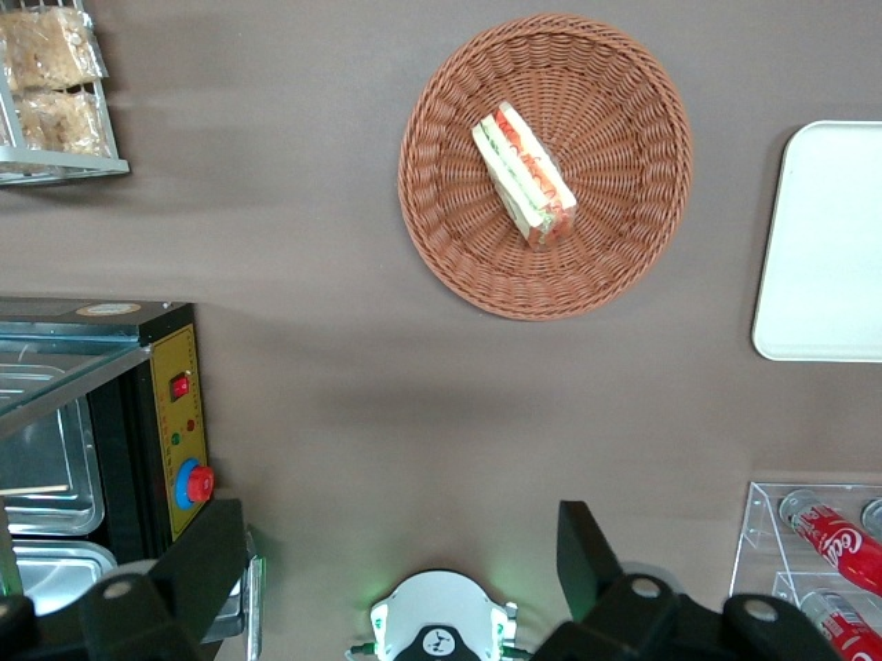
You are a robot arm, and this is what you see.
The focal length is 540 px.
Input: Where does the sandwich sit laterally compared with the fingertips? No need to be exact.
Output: right by 9 cm
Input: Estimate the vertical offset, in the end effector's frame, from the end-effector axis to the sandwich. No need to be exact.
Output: up by 15 cm
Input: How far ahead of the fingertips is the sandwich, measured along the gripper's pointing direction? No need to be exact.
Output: about 36 cm
